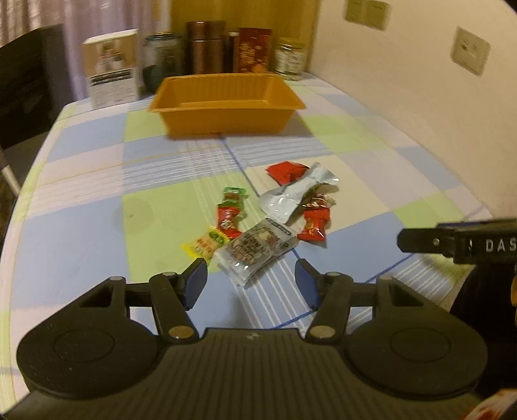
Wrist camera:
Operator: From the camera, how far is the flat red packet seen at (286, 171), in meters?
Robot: 0.330 m
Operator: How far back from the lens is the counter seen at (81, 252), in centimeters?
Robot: 22.8 cm
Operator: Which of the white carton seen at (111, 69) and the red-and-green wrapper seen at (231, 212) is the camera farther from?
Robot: the white carton
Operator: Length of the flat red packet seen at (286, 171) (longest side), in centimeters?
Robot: 5.6 cm
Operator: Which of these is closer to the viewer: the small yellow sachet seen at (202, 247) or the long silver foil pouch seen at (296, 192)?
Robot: the small yellow sachet
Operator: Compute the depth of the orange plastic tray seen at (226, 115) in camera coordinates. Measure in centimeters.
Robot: 39.1 cm
